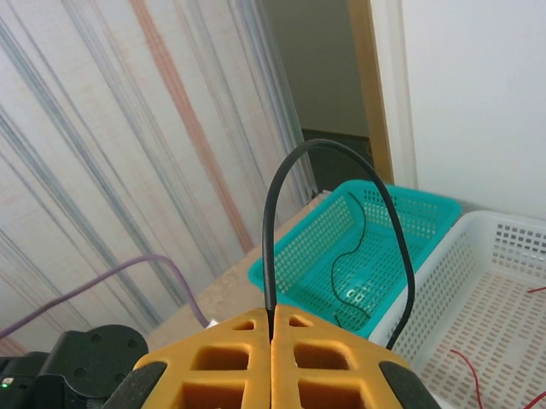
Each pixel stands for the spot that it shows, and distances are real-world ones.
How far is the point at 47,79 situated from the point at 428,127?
2.368 ft

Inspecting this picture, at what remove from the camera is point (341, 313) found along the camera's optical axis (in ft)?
2.029

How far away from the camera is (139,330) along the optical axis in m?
0.788

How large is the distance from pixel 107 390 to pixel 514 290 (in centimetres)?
60.5

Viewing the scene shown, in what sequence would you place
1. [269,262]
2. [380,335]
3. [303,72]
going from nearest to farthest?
1. [269,262]
2. [380,335]
3. [303,72]

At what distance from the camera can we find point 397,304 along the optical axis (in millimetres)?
481

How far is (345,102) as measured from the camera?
8.886 ft

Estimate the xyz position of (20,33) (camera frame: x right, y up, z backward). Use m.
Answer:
(-0.397, 0.268, -0.530)

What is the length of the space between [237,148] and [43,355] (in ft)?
2.014

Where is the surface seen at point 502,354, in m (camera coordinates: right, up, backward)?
(0.331, -0.217, -0.477)

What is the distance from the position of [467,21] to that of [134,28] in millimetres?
582

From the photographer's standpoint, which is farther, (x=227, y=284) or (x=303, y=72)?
(x=303, y=72)

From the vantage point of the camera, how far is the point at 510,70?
531 millimetres

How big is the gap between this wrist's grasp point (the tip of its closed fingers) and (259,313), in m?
0.010

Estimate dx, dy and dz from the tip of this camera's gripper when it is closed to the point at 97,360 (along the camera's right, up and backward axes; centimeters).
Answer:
(-12.5, -8.0, -14.4)

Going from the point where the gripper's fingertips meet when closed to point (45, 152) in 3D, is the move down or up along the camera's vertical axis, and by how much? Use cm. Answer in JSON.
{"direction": "up", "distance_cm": 12.3}

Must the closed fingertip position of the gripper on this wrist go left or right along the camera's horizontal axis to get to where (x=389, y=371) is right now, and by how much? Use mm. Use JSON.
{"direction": "right", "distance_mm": 21}

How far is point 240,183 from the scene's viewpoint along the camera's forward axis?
0.869 metres

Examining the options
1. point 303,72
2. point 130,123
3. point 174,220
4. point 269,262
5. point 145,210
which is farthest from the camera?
point 303,72

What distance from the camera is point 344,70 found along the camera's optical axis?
8.262 feet

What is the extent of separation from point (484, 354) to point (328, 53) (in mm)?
2466

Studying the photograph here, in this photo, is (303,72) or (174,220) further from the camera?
(303,72)

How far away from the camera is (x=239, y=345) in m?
0.072

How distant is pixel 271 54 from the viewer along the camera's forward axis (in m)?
0.800

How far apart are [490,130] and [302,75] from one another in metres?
2.520

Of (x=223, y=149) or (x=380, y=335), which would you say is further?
(x=223, y=149)

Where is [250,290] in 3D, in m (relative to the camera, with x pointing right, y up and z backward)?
(-0.046, -0.194, -0.744)
